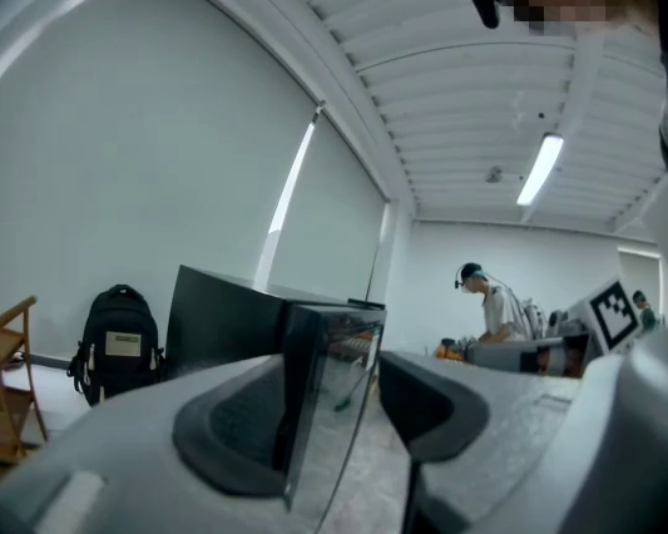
real distance the surface at (386, 336) to the surface at (391, 149) (m)	2.85
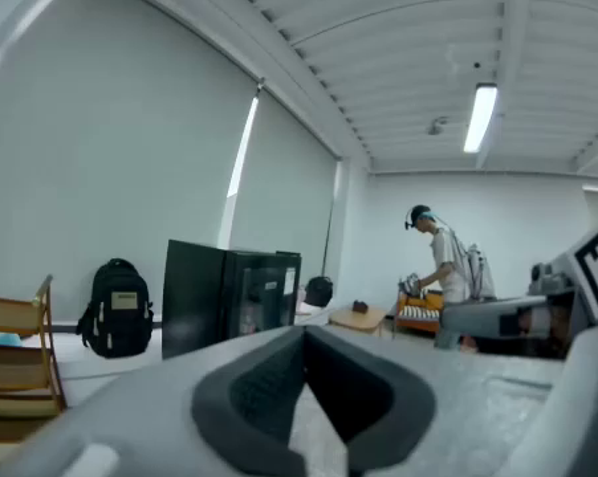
real distance the surface at (313, 310) to the surface at (357, 314) (m)	0.49
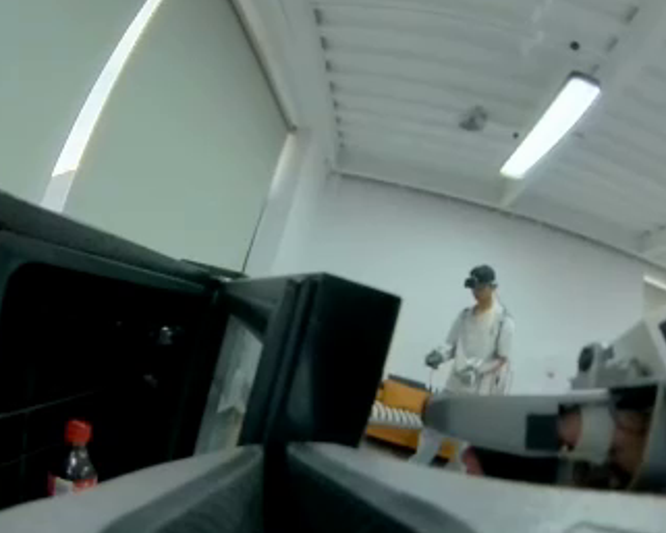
real distance the surface at (528, 278) to the surface at (233, 148) (m)	3.64
